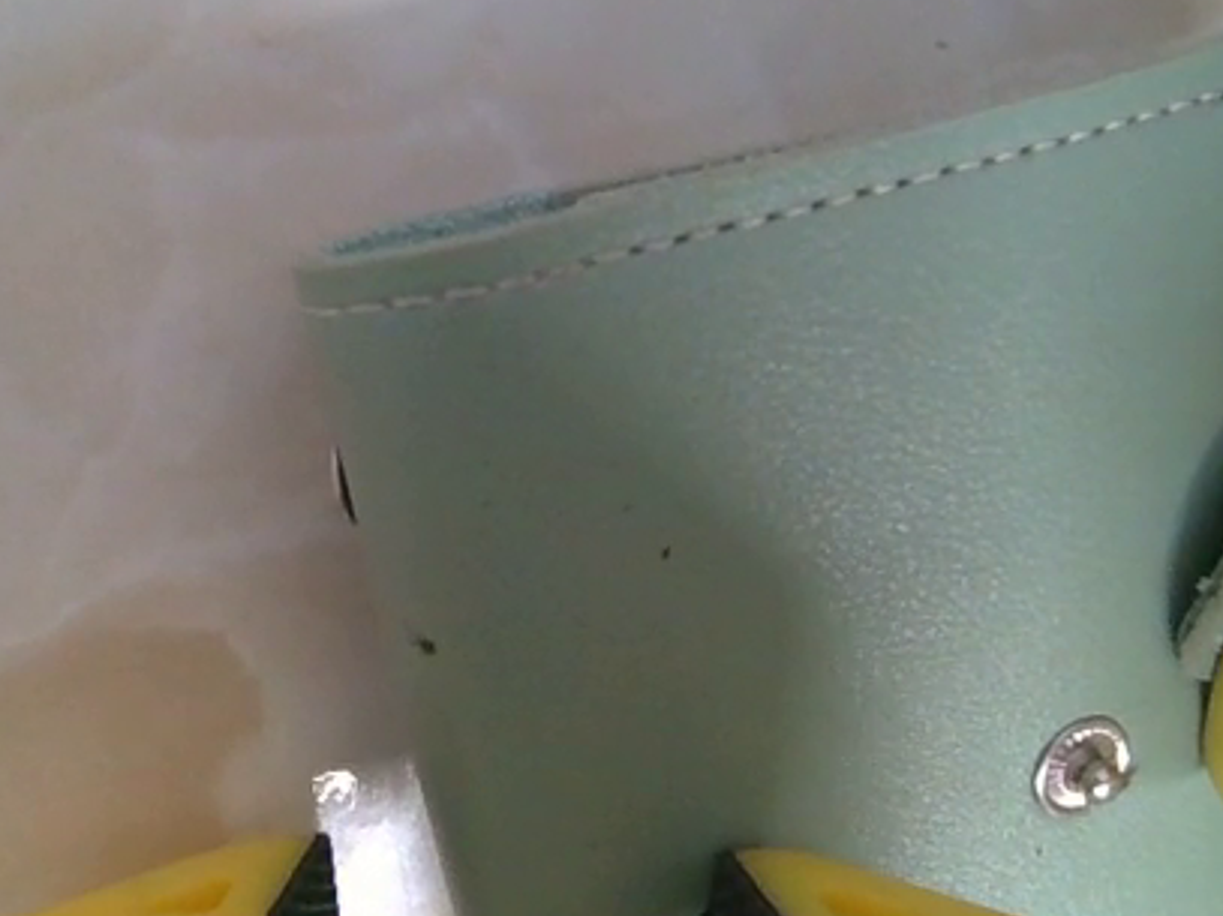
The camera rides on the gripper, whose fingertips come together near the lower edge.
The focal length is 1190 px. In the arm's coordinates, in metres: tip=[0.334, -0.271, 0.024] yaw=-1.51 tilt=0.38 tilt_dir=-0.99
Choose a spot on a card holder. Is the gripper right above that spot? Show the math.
Card holder: pixel (842, 518)
Where the gripper would land: (531, 897)
Error right in the image ≈ 0.020 m
Error up in the image ≈ 0.032 m
Image right, in the arm's axes = (cos(yaw), sin(yaw)) = (cos(-1.51), sin(-1.51)) = (0.061, -0.998)
Image up, in the arm's axes = (-sin(yaw), cos(yaw)) = (0.998, 0.061)
Move = error right × image right + error up × image up = 0.020 × (0.061, -0.998) + 0.032 × (0.998, 0.061) = (0.033, -0.018) m
Goal = tip + move = (0.334, -0.271) + (0.033, -0.018) = (0.367, -0.289) m
Length of the move = √(0.033² + (-0.018)²) = 0.038 m
Lined up (within 0.02 m)? 0.038 ≥ 0.02, so no
